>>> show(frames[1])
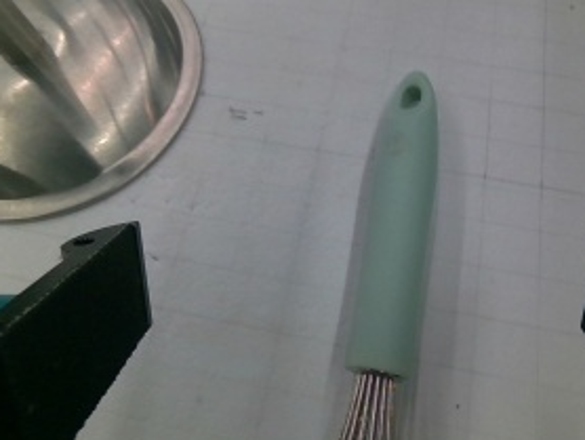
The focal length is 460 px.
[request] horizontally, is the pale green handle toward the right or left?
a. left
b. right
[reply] b
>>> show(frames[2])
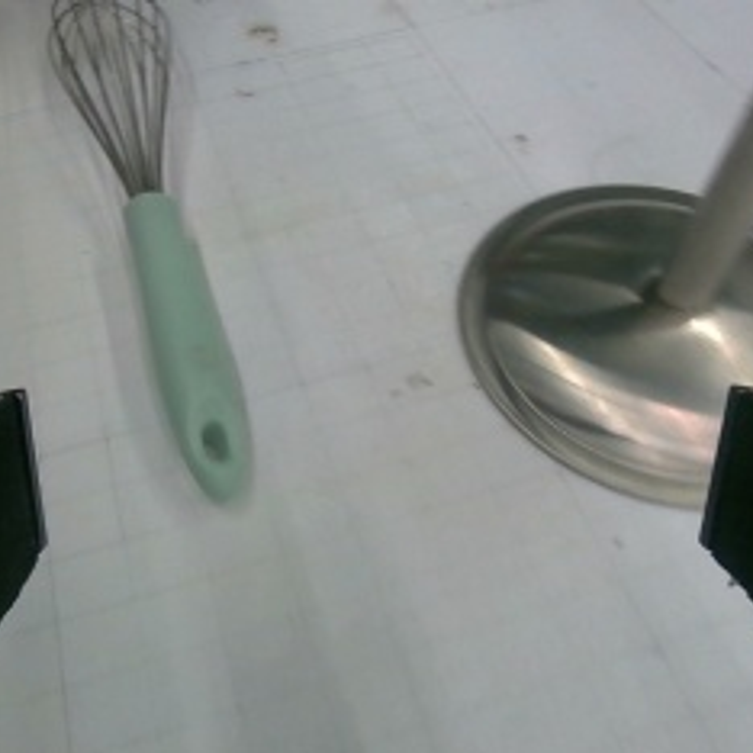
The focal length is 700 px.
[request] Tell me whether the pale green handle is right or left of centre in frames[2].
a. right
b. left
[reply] b
